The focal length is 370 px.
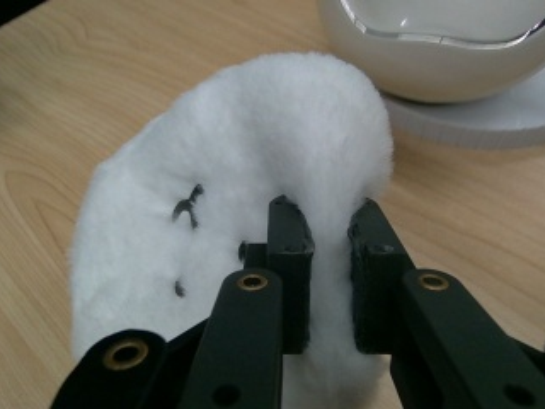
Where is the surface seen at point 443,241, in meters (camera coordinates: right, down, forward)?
(0.084, 0.018, 0.178)

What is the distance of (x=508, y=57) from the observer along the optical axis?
0.490ft

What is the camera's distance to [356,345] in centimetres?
8.1

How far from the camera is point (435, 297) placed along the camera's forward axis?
66 millimetres

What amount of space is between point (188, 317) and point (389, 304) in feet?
0.200

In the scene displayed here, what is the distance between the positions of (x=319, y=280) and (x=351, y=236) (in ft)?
0.042

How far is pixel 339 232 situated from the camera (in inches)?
3.44

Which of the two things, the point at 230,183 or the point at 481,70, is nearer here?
the point at 230,183

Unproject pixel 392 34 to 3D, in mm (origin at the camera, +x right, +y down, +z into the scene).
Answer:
(53, -74, 158)

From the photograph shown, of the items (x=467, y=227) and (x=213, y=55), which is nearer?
(x=467, y=227)

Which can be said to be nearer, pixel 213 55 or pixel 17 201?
pixel 17 201

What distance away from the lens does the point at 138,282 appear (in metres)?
0.124

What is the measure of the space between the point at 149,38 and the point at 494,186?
28.2 cm

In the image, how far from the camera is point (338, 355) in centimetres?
8.1

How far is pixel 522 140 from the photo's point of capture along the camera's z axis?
19.6 centimetres

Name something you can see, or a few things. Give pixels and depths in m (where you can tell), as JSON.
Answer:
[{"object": "bowl", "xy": [448, 51], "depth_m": 0.153}, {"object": "plush toy", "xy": [271, 144]}]

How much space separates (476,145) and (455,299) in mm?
167

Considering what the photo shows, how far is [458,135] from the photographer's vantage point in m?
0.201
